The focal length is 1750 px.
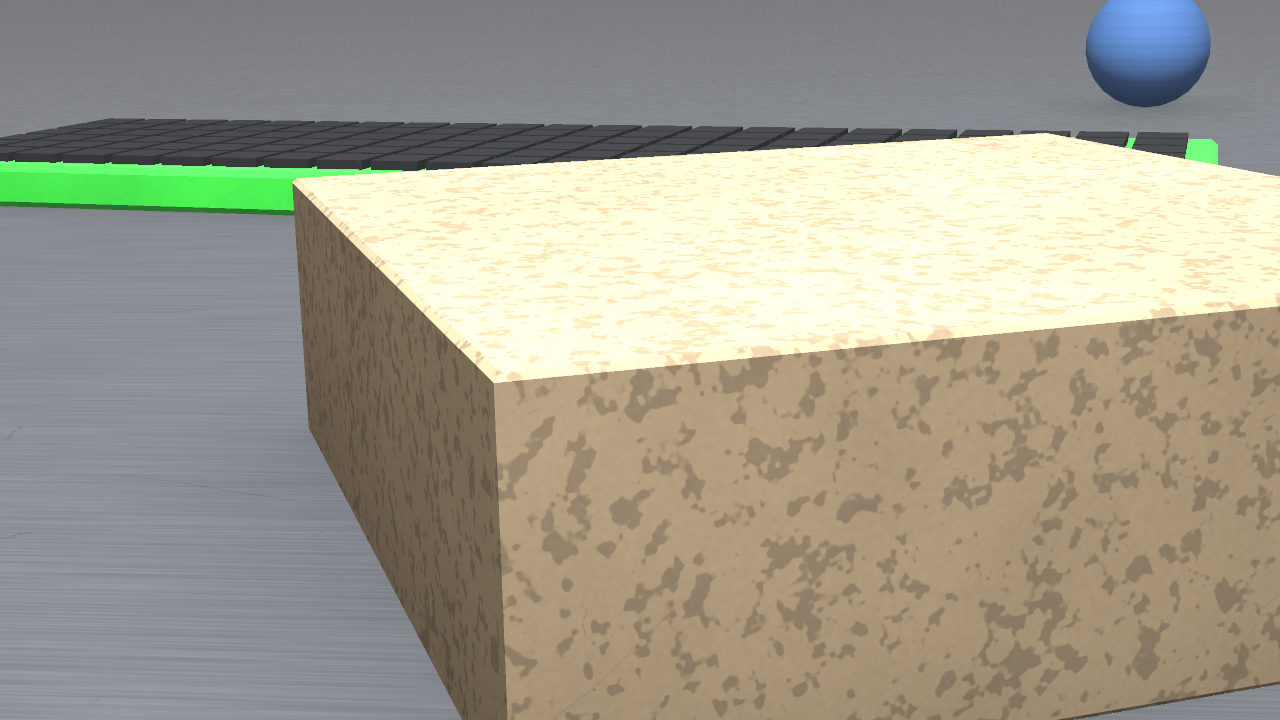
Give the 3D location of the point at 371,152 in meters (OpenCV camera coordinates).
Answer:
(-0.088, -0.068, 0.572)

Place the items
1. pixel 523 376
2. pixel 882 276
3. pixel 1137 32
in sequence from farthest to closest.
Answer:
pixel 1137 32, pixel 882 276, pixel 523 376

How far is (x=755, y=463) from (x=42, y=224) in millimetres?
429

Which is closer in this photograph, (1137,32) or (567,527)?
(567,527)

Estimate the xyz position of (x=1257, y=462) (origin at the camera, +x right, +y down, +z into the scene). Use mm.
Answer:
(67, 11, 189)

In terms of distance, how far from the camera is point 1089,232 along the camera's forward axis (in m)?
0.228

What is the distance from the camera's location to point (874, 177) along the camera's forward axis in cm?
28.4

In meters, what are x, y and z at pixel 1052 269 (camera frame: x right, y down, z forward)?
(0.048, -0.011, 0.204)

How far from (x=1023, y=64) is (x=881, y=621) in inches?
38.55

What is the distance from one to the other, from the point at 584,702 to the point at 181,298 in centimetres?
28.3

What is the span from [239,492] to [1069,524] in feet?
0.466

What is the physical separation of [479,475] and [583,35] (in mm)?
1405

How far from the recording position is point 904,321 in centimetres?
17.9

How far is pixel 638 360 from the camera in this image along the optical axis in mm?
165

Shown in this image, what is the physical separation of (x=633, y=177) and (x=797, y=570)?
5.00 inches

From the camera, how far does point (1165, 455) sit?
0.185 metres

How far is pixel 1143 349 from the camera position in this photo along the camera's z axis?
0.182 metres

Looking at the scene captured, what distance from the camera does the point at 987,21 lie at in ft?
5.366

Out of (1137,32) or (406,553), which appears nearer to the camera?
(406,553)

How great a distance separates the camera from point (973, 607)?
18.2cm

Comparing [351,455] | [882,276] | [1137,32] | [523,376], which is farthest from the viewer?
[1137,32]

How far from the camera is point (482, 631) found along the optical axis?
176 mm
